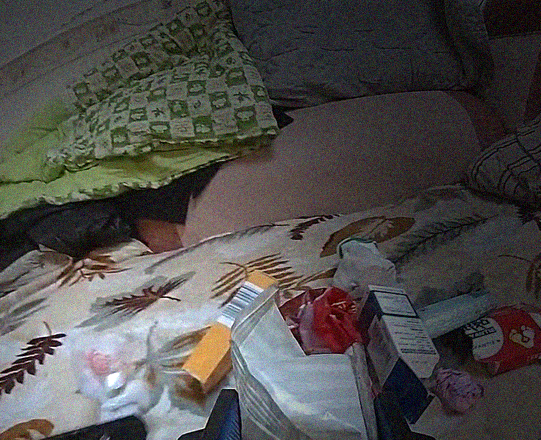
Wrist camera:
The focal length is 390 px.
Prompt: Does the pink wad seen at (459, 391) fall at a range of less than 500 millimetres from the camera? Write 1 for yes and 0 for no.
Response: 1

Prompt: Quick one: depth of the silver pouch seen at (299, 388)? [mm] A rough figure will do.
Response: 100 millimetres

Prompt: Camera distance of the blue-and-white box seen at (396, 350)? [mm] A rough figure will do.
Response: 231 millimetres

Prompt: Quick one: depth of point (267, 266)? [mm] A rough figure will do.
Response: 508 millimetres

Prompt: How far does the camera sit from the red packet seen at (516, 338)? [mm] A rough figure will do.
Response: 242 millimetres

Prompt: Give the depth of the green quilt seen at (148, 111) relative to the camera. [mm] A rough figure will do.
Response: 696 millimetres

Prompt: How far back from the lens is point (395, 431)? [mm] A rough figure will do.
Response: 82 millimetres

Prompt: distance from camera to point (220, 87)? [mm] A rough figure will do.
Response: 704 millimetres

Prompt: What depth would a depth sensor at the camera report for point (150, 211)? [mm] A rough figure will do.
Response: 724 millimetres

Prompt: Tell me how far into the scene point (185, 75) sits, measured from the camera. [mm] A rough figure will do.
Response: 743 millimetres

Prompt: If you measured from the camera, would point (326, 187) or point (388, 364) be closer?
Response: point (388, 364)

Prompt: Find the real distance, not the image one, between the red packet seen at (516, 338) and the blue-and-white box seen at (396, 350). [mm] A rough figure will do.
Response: 106 millimetres

